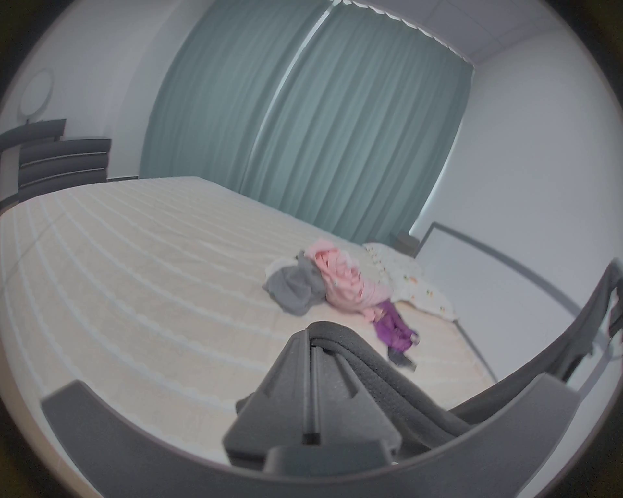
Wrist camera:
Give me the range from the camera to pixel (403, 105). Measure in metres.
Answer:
About 1.115 metres.
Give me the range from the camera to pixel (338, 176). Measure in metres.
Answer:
Estimated at 1.422 metres.
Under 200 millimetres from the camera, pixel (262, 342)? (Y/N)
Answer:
N
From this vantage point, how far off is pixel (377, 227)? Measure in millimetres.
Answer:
Somewhere near 1619 millimetres.
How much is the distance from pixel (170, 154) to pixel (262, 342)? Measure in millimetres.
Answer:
It's about 2259 millimetres.
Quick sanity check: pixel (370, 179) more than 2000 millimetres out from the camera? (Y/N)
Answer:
N
